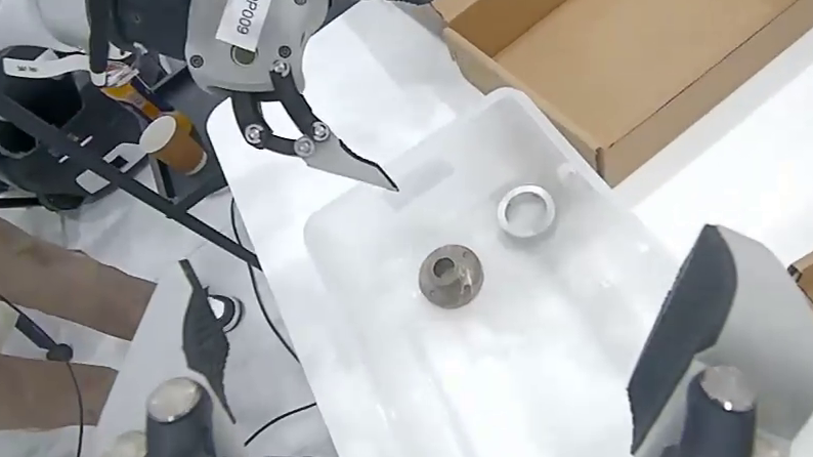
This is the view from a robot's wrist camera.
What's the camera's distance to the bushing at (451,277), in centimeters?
From the lens, the bushing at (451,277) is about 41 centimeters away.
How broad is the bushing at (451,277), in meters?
The width across the bushing at (451,277) works out to 0.05 meters.
